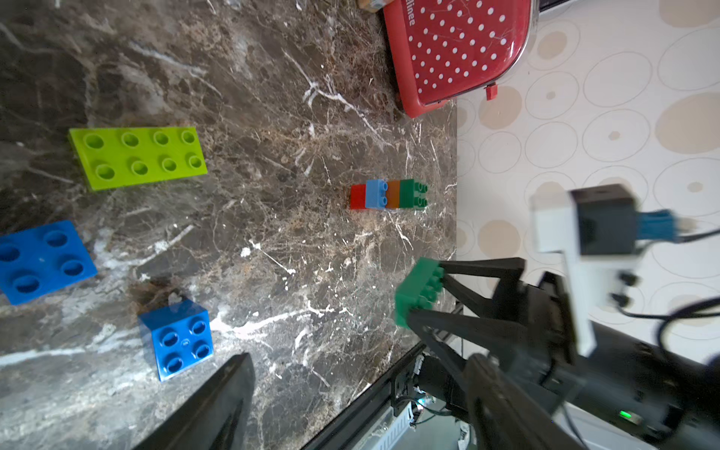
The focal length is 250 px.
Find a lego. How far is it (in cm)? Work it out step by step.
Pixel: (137, 157)
Edges: (137, 128), (139, 184)
Span in the image = sqrt((139 - 137)**2 + (184 - 128)**2) = 56 px
True span ~ 3.3 cm
Depth = focal length * true span / span in the image = 250 * 3.3 / 56 = 14.7 cm
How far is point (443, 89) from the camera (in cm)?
38.9
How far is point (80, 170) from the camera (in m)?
0.152
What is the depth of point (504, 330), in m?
0.163
